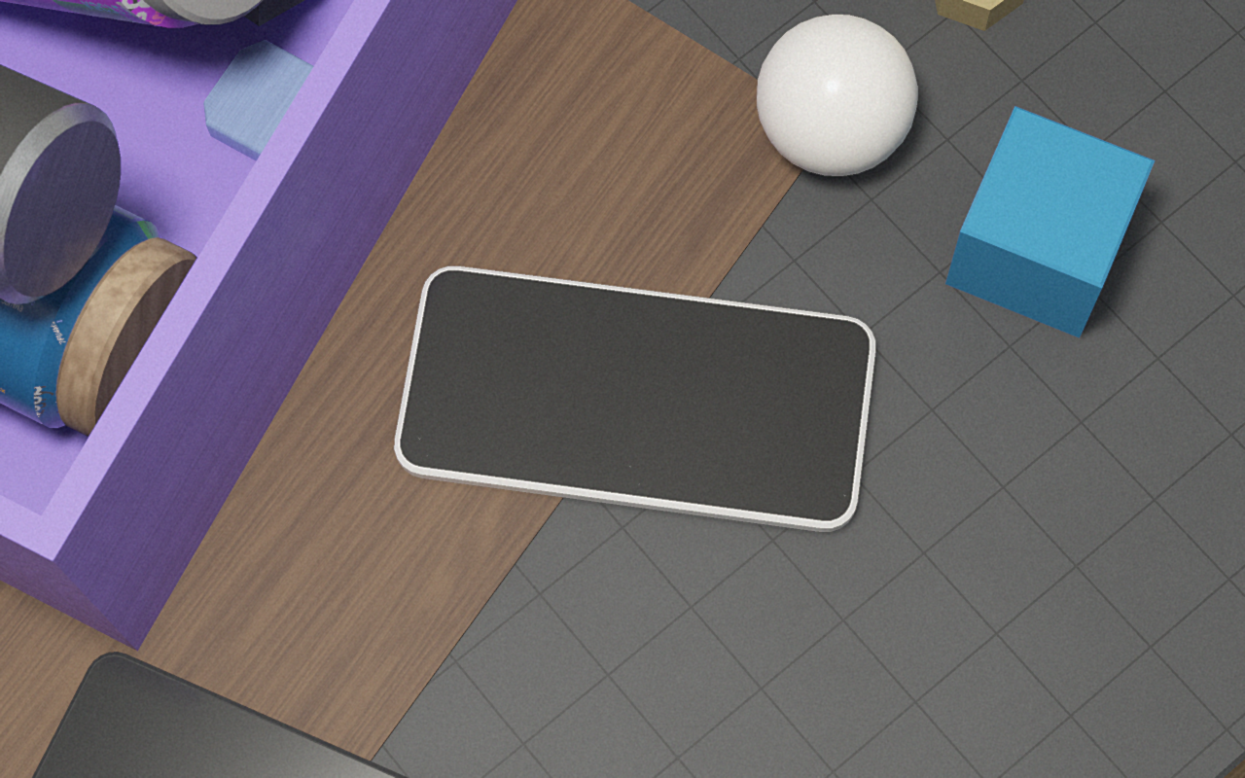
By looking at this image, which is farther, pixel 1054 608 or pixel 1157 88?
pixel 1157 88

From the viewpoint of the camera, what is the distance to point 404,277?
0.878 metres

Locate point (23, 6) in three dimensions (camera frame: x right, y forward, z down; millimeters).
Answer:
(-223, 913, -142)

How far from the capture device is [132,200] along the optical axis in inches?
34.92

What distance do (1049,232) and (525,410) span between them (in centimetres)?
18.9

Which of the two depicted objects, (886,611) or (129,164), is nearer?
(886,611)

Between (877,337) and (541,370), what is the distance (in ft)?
0.393

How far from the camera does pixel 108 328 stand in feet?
2.601

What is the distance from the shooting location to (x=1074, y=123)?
0.894 meters

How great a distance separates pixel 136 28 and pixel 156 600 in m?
0.221

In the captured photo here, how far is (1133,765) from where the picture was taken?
2.684ft

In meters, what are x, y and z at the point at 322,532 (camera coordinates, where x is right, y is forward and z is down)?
(-0.104, 0.848, 0.050)

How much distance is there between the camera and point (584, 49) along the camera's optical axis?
906 mm

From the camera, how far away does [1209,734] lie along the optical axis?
32.31 inches

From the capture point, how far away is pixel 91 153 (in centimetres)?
75.4

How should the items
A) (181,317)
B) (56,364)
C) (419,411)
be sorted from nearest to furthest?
1. (181,317)
2. (56,364)
3. (419,411)

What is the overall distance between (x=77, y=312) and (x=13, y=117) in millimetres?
86
